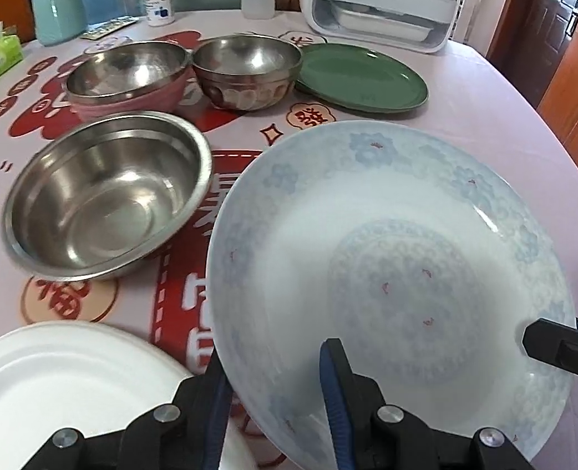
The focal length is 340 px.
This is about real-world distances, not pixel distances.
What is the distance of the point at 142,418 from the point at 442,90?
0.505 m

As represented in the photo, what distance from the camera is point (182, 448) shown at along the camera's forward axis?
0.218 ft

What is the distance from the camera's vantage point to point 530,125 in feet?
1.352

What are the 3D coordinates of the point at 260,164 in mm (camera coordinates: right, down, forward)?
(-12, -31, 149)

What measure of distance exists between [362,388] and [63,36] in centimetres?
75.1

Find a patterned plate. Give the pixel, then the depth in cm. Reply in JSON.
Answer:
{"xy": [392, 243], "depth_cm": 16.1}

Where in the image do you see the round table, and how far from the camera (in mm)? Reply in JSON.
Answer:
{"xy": [486, 110], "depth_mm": 410}

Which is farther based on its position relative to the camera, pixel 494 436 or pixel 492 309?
pixel 492 309

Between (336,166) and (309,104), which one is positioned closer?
(336,166)

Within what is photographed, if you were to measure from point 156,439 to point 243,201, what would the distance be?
0.321 ft

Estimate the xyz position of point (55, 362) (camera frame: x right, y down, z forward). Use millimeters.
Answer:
(-137, 72, 156)

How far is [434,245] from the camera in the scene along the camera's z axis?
16.5cm

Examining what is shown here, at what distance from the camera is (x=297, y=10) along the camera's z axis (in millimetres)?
597

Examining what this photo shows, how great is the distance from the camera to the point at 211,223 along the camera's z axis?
0.241m

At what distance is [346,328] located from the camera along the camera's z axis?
0.135 m

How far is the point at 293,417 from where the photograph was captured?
0.351 ft

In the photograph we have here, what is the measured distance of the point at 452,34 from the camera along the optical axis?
2.459 m

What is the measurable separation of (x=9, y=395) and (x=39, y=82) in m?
0.468

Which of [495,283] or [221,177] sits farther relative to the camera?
[221,177]
